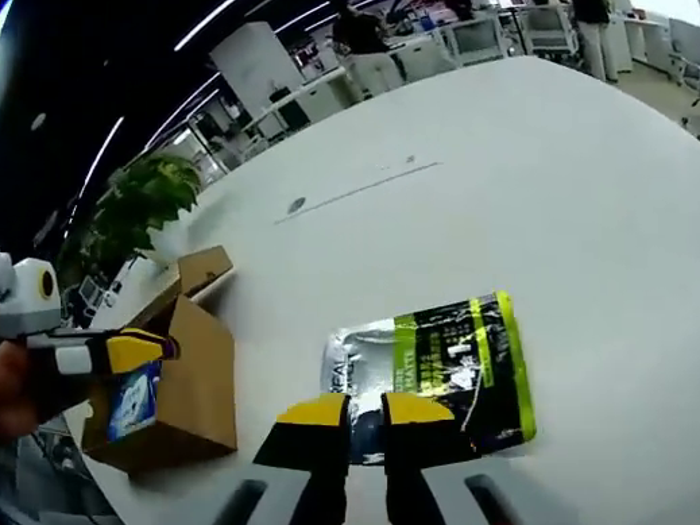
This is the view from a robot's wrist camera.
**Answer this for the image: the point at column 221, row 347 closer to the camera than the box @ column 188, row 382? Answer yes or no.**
No

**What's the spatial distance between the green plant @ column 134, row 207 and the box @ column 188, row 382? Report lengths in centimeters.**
Around 54.9 centimetres.

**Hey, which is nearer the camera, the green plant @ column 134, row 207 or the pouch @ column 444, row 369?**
It's the pouch.

